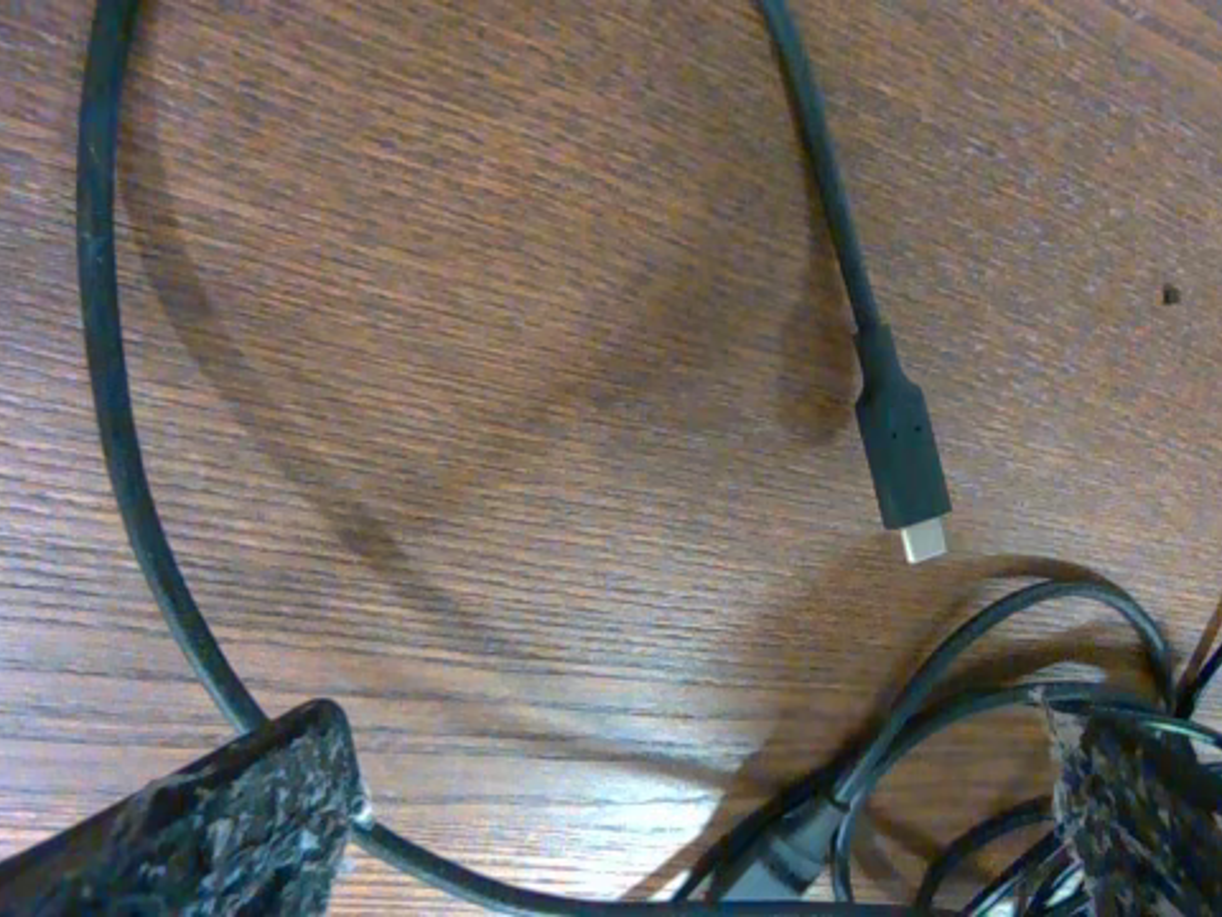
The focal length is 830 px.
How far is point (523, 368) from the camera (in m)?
0.13
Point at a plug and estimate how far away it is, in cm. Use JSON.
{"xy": [894, 419], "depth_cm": 15.1}
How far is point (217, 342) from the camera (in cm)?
11.9
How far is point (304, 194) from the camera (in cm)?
11.7
